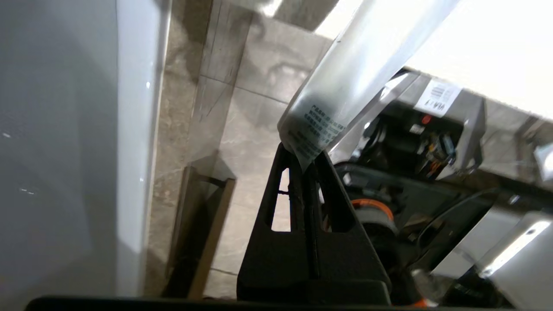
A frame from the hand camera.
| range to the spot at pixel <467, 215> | 38.1 cm |
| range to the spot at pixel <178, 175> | 60.7 cm |
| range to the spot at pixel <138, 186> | 60.9 cm |
